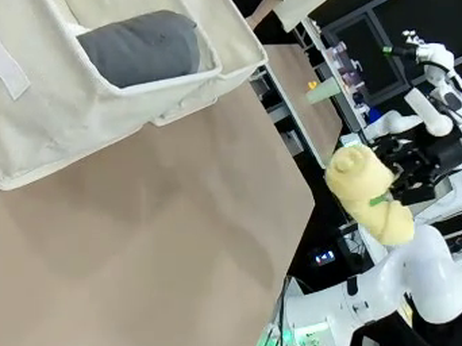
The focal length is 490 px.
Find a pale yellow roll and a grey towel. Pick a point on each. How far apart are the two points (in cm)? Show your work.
Pale yellow roll: at (358, 179), depth ~ 68.2 cm
Grey towel: at (149, 47), depth ~ 39.9 cm
Gap in the image plane ~ 26.1 cm
Depth gap = 68.2 - 39.9 = 28.3 cm
Total distance = sqrt(gap in the image plane**2 + depth gap**2) = sqrt(26.1**2 + 28.3**2) = 38.5 cm
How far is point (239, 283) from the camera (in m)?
0.67
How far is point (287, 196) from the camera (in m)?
1.01
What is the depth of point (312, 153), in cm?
211.9
